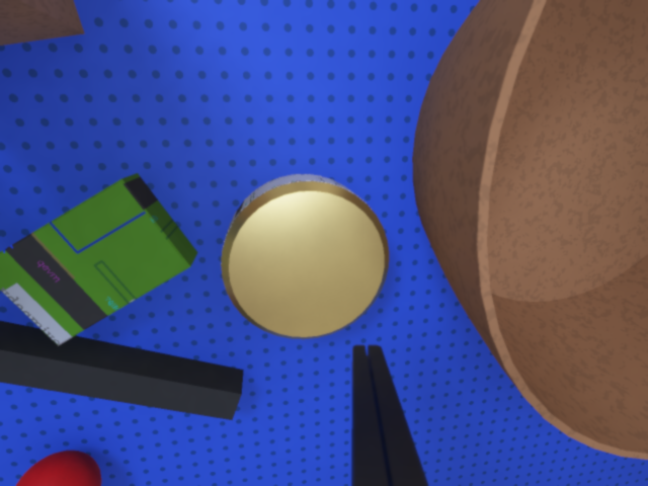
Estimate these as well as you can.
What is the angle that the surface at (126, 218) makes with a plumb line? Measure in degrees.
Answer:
90 degrees.
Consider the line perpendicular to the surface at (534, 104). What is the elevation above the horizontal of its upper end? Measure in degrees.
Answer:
90 degrees.
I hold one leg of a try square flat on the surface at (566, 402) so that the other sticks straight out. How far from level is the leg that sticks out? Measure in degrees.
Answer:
9 degrees.
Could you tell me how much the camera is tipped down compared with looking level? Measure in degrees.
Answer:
70 degrees.
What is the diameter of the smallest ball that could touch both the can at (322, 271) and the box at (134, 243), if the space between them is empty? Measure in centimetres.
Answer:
1.6 cm.
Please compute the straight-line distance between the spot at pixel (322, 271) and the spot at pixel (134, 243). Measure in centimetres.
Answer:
9.1 cm.
